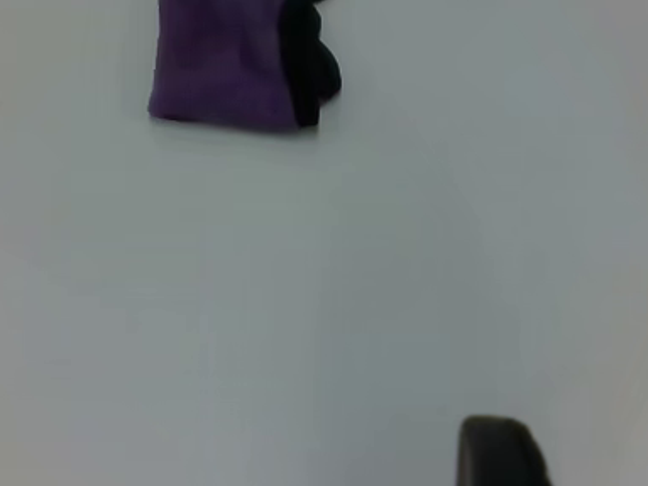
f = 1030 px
Can you tell how far the point at (185, 234) is from the camera? Give it in m.
=> 0.542 m
What distance is the point at (540, 415) from the camera at? Give it in m.
=> 0.504 m
If you stretched a string from the point at (286, 134) straight to the point at (540, 415), how long would it be? Give it in m.
=> 0.204 m
How far into the scene is the point at (450, 95), counting from the camera? Give it in m.
=> 0.598 m
What is the Euclidean distance between the point at (230, 285) and the point at (220, 158)? Give it in m.
=> 0.080 m
